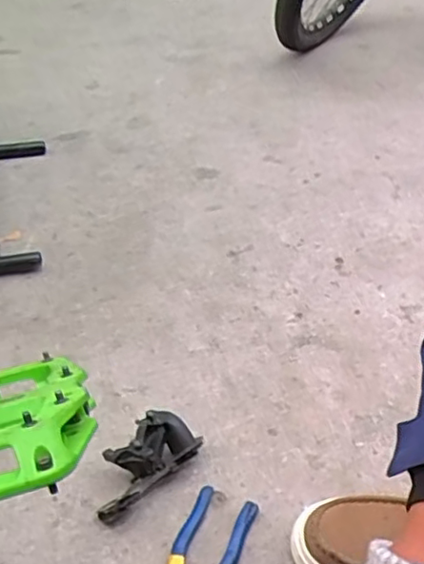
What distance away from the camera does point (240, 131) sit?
1273 millimetres

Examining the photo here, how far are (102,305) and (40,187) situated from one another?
34.0 centimetres

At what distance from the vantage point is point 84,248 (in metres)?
1.018

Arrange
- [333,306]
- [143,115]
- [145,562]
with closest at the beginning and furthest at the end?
[145,562], [333,306], [143,115]

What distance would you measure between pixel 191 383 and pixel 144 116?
72.6cm

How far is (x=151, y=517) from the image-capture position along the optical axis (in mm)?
656

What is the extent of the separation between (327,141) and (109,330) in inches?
23.71

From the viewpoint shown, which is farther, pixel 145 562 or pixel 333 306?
pixel 333 306

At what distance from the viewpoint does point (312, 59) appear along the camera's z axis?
149.6cm

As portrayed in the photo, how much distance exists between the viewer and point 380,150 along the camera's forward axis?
121.3 cm

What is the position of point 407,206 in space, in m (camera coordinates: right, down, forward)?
(0.326, -0.125, 1.074)

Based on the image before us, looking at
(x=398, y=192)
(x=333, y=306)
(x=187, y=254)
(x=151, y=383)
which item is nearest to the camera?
(x=151, y=383)

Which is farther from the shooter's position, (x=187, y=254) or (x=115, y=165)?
(x=115, y=165)

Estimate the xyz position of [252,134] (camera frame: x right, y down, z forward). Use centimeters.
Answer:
(8.0, -28.9, 127.1)

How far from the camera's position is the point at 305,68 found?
57.90 inches

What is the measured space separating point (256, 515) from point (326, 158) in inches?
28.61

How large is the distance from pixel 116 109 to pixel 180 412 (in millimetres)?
789

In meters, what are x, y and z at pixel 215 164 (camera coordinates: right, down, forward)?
(0.007, -0.215, 1.183)

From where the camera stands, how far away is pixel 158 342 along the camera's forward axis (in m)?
0.851

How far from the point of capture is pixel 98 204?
1.101 meters

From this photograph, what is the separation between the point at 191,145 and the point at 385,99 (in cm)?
43.4

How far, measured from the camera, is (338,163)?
45.88 inches

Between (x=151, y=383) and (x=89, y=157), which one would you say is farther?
(x=89, y=157)
